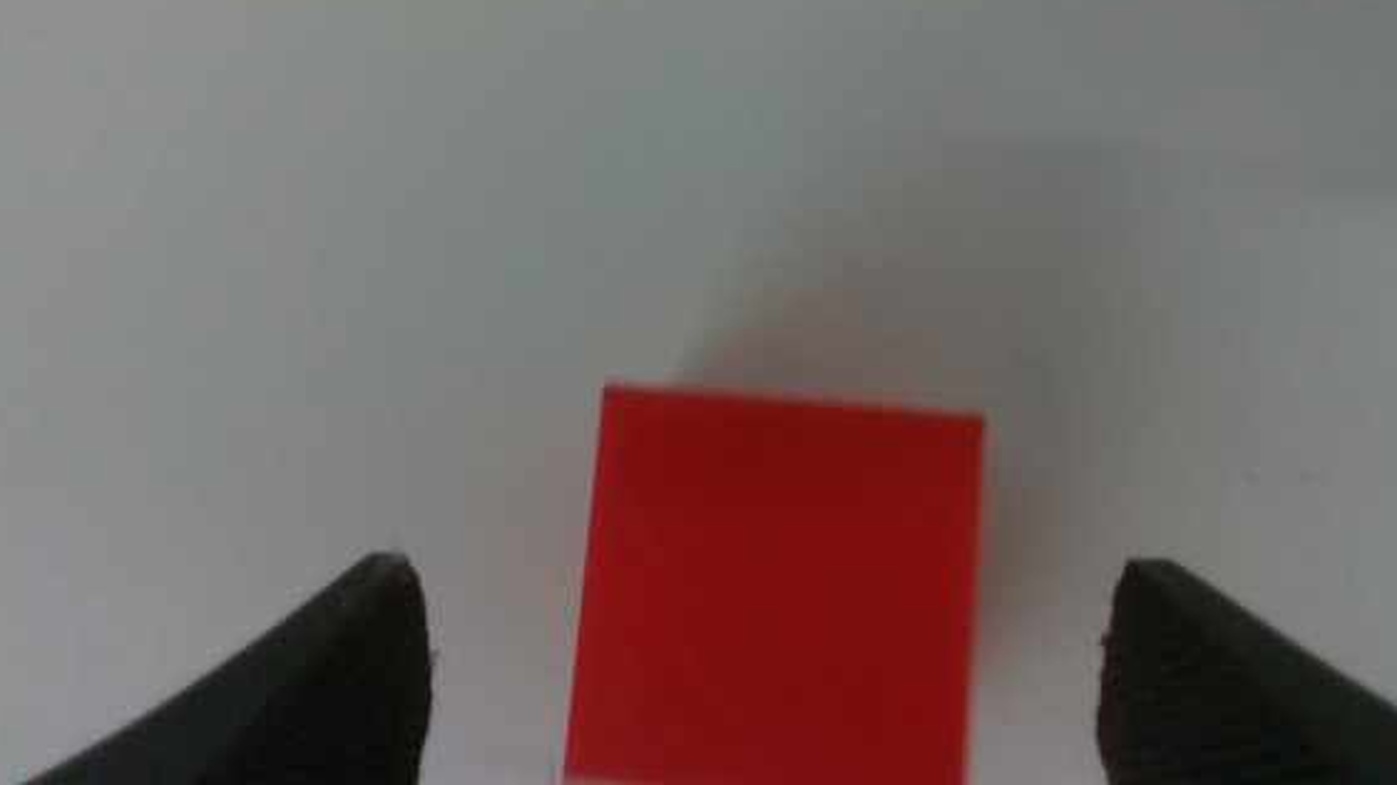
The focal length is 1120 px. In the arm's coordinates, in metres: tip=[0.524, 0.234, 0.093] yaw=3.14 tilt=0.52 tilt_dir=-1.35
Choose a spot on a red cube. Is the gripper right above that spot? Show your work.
Red cube: at (779, 582)
Where the gripper would land: (780, 615)
Error right in the image ≈ -0.001 m
Error up in the image ≈ 0.004 m
Image right, in the arm's axes = (cos(yaw), sin(yaw)) = (cos(3.14), sin(3.14)) = (-1.000, 0.002)
Image up, in the arm's axes = (-sin(yaw), cos(yaw)) = (-0.002, -1.000)
Move = error right × image right + error up × image up = -0.001 × (-1.000, 0.002) + 0.004 × (-0.002, -1.000) = (0.001, -0.004) m
Goal = tip + move = (0.524, 0.234) + (0.001, -0.004) = (0.525, 0.230) m
Distance to move = √(0.001² + (-0.004)²) = 0.004 m
Lined up (within 0.02 m)? 0.004 < 0.02, so yes
